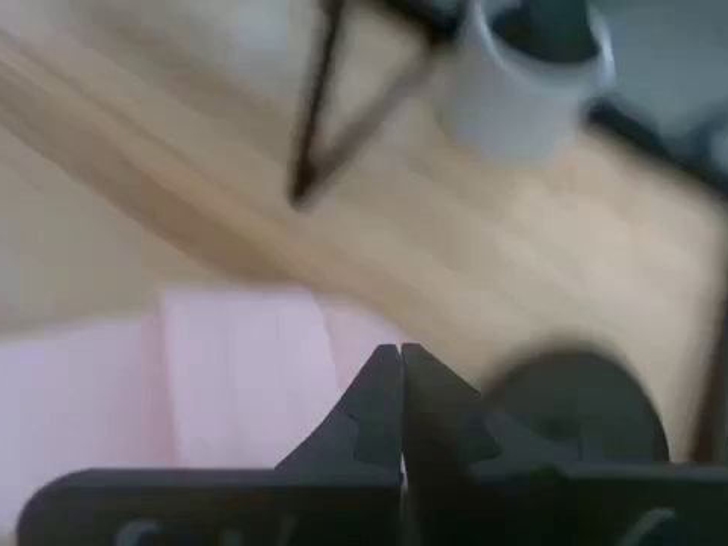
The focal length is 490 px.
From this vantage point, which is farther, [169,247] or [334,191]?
[334,191]

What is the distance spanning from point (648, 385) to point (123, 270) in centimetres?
30.5

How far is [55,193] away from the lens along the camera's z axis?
0.893 feet

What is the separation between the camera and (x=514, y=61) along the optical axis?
0.292m

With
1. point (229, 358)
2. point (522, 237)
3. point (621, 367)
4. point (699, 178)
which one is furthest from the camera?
point (699, 178)

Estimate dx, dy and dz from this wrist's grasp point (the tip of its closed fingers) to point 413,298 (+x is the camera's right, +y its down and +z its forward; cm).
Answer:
(2.0, -0.4, 17.7)

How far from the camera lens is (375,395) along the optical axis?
0.257 feet

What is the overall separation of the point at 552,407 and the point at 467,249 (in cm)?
10.8

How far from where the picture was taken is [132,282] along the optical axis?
0.846 ft

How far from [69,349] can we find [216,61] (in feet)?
0.709

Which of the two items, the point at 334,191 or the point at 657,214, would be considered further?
the point at 657,214

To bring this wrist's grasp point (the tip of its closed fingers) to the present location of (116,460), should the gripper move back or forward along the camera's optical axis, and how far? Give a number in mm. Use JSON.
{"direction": "forward", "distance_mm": 110}

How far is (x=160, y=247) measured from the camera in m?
0.270

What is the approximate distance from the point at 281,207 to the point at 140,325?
0.104m

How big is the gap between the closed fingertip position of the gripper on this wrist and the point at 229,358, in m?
0.107

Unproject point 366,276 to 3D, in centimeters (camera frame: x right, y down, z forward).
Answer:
(0.1, 0.2, 28.6)

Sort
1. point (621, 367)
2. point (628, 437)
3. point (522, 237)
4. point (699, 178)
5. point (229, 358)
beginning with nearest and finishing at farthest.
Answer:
point (229, 358), point (628, 437), point (621, 367), point (522, 237), point (699, 178)

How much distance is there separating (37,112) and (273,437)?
0.830 ft

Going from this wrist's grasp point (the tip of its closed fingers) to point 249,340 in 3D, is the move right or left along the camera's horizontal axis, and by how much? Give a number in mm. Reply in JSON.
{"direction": "left", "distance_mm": 56}

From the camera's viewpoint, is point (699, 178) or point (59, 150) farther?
point (699, 178)

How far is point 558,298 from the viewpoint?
12.03 inches

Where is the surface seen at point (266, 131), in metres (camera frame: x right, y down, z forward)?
(-0.064, -0.093, 0.320)

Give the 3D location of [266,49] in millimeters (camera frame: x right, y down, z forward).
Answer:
(-71, -162, 354)

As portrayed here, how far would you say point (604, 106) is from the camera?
0.379 metres

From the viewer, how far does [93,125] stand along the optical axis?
29.7 centimetres

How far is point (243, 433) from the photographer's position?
0.184 m

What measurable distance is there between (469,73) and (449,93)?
26 millimetres
